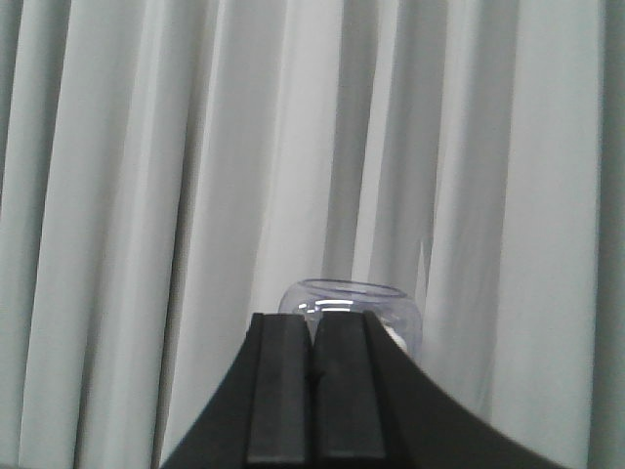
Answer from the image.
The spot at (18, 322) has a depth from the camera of 80 centimetres.
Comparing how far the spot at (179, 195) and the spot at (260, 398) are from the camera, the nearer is the spot at (260, 398).
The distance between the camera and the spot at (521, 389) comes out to 72 centimetres.
